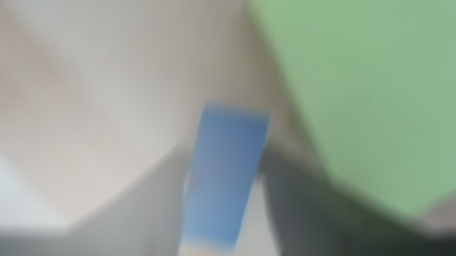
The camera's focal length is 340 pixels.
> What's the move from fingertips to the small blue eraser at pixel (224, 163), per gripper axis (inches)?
Left: 0.1 in, then up: 0.3 in, then back: 0.5 in
